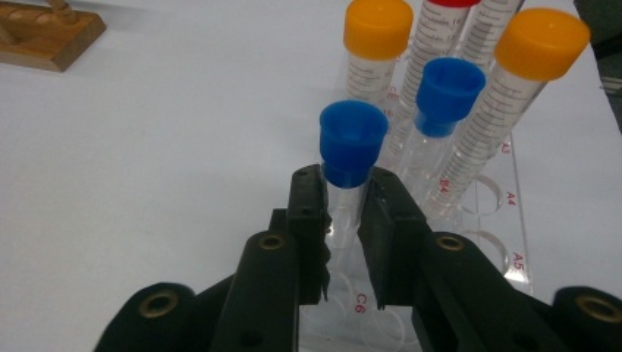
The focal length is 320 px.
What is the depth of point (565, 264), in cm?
17.2
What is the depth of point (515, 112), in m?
0.106
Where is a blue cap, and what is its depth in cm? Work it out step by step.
Position in the image: (352, 121)
Edge pixels: (354, 101), (354, 187)
Size in the image = 187 - 101 = 86 px
True size: about 2.0 cm
Distance = focal length * true size / size in the image = 320 * 2.0 / 86 = 7.4 cm
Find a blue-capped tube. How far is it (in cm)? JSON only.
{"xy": [454, 79], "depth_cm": 8.5}
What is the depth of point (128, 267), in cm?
17.9
